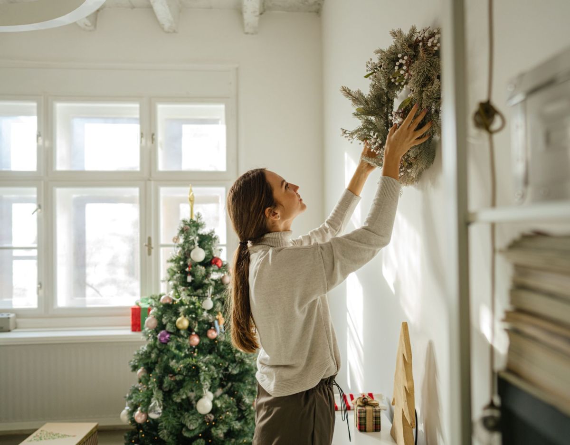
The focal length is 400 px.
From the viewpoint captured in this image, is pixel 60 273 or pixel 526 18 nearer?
pixel 526 18

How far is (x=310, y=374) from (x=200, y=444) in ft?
4.09

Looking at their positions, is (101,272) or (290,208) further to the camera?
(101,272)

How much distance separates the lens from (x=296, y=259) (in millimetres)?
1098

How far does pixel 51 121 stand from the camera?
2.92 m

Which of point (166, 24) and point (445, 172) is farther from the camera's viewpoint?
point (166, 24)

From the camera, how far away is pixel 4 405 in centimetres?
274

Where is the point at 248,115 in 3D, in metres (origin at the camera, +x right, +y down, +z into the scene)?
(-0.27, -0.80, 2.96)

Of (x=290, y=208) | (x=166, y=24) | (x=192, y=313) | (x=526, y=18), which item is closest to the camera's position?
(x=526, y=18)

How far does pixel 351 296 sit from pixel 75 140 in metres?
2.39

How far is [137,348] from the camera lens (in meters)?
2.77

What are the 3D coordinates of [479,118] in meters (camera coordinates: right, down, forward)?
(0.24, -0.13, 0.50)

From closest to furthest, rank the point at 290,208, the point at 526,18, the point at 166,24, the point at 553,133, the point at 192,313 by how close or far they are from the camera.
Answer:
the point at 553,133 < the point at 526,18 < the point at 290,208 < the point at 192,313 < the point at 166,24

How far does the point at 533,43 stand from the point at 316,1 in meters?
2.74

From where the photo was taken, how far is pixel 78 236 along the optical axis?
302cm

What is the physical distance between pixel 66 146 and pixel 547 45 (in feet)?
10.8

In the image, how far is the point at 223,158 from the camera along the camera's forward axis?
3.06 m

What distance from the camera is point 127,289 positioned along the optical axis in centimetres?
300

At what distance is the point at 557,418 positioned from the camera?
1.28ft

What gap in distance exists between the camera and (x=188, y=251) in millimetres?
2244

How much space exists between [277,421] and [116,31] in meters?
2.89

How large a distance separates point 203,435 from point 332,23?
2552mm

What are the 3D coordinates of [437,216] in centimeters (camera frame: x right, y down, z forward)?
(42, -2, 108)
